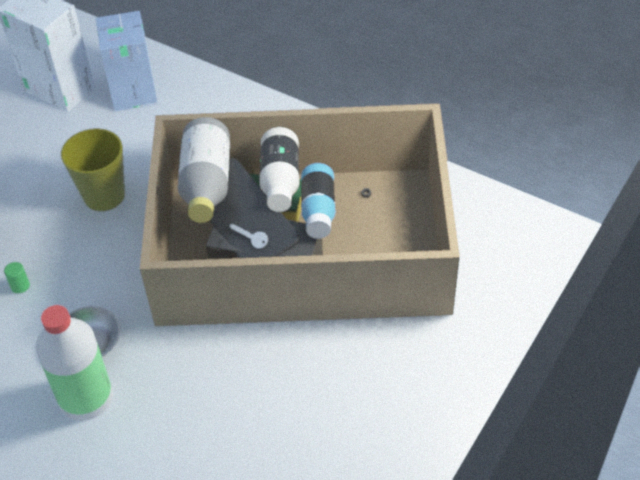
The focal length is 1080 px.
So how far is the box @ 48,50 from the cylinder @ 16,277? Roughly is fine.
0.3 metres
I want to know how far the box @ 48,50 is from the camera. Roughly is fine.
1.5 metres
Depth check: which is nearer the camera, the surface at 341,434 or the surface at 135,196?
the surface at 341,434
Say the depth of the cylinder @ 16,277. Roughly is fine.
1.4 metres
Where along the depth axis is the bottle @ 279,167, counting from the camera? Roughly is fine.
1.4 metres
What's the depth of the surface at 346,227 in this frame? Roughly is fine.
1.5 metres
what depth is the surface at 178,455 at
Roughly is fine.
1.3 metres
